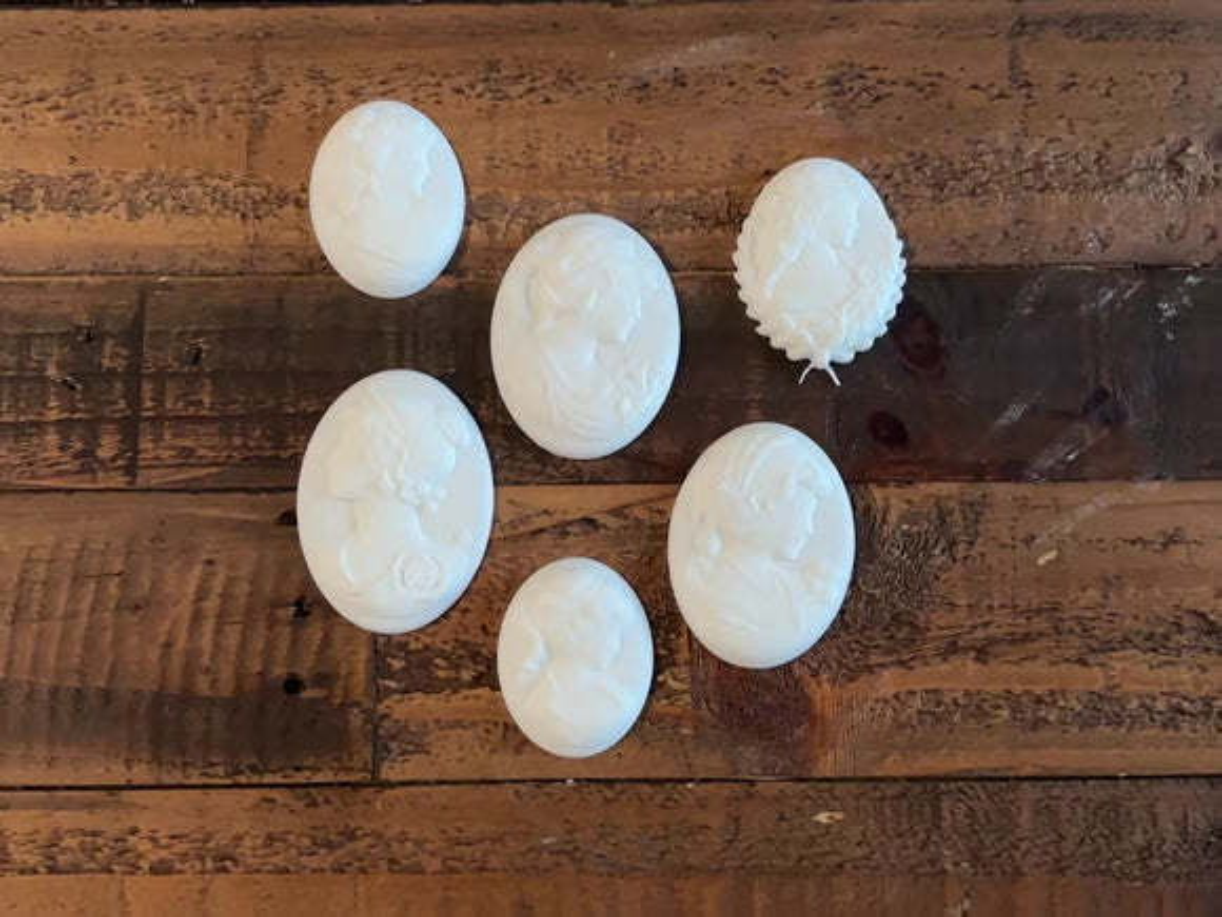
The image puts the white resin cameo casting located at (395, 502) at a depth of 506 mm.
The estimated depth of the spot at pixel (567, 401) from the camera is 506 mm.
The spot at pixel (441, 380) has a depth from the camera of 522 mm.
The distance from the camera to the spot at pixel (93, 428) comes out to 524 mm.
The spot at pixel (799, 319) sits 508 mm from the camera.
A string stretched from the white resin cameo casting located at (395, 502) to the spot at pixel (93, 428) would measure 95 mm.
